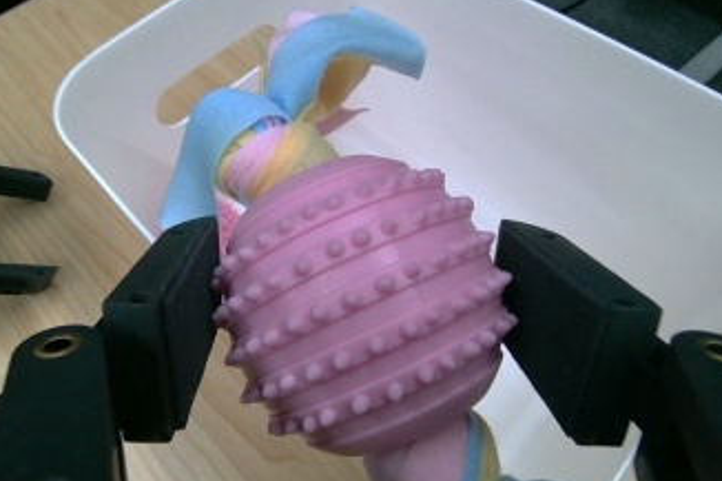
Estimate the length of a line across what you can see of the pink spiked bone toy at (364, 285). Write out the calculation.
Actual size ≈ 4.8 cm
Endpoints: (232, 334), (492, 238)
Size in pixels = √((492 − 232)² + (334 − 238)²) = 277 px
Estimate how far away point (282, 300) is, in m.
0.08
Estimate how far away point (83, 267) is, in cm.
32.1
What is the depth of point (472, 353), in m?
0.07
